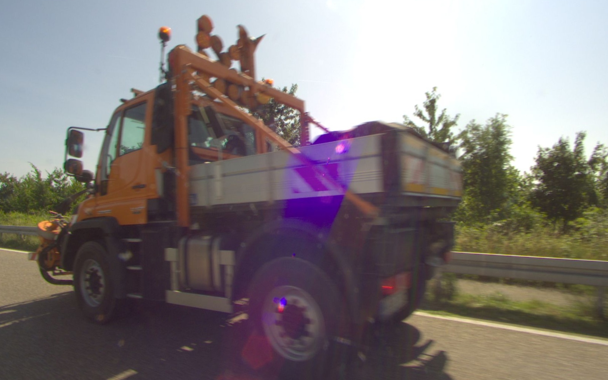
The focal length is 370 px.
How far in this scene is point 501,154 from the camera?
12335mm

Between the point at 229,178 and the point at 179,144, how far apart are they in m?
0.66

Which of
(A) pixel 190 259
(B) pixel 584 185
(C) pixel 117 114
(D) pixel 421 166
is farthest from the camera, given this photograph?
(B) pixel 584 185

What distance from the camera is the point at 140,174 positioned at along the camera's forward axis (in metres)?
4.36

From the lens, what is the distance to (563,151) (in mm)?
12592

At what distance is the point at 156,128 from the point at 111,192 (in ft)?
3.78

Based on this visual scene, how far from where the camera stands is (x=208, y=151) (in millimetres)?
4724

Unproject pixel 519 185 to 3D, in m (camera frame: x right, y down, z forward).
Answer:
(8.75, -0.16, 14.72)

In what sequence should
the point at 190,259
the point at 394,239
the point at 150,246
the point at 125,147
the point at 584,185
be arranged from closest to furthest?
the point at 394,239
the point at 190,259
the point at 150,246
the point at 125,147
the point at 584,185

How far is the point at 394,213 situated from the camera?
2508 millimetres

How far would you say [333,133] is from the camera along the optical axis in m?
5.30

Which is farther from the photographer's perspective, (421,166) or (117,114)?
(117,114)

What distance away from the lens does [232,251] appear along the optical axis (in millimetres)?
3528

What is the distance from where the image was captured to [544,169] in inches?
491

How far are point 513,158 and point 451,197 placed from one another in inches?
441

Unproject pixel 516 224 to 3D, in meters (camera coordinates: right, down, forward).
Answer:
(6.32, 0.99, 10.77)

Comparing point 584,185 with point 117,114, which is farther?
point 584,185

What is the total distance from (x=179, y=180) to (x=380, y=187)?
2.07m

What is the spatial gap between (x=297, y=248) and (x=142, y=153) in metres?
2.22

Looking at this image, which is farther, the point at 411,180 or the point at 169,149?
the point at 169,149

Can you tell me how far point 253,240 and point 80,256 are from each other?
116 inches

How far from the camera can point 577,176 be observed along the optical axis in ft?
39.9

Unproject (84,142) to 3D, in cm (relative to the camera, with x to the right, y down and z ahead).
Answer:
(-297, -61, 499)
